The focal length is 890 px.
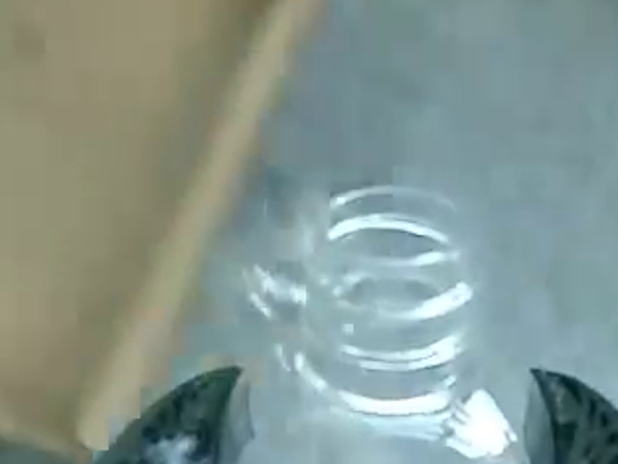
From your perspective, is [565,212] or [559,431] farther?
[565,212]

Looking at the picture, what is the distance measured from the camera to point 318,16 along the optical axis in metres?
0.280

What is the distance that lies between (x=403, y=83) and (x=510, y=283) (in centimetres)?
7.1

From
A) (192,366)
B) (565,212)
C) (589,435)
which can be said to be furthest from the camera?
(565,212)

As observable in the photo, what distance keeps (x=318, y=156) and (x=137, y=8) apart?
0.228 feet

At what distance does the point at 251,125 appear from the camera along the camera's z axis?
227 millimetres

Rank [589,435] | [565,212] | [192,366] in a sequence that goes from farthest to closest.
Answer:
[565,212]
[192,366]
[589,435]

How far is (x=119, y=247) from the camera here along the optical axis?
0.836 feet

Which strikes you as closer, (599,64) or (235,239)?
(235,239)

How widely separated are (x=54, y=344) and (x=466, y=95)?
141 mm

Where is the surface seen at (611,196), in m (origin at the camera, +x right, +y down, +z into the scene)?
(0.095, -0.011, 0.273)

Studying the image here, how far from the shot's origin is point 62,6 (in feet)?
0.892

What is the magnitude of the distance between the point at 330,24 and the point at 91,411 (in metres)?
0.140

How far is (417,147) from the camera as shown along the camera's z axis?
0.891 feet

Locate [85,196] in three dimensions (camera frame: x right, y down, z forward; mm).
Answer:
(-62, -10, 258)

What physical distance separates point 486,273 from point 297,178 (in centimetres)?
6.3

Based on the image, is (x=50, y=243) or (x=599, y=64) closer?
(x=50, y=243)

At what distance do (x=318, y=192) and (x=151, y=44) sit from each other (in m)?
0.066

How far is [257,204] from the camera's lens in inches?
10.36

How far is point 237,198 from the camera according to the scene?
0.862ft

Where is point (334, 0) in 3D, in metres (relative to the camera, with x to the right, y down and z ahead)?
(0.008, -0.073, 0.282)

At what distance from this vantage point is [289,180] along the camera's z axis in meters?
0.266

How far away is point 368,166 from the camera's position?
10.57 inches
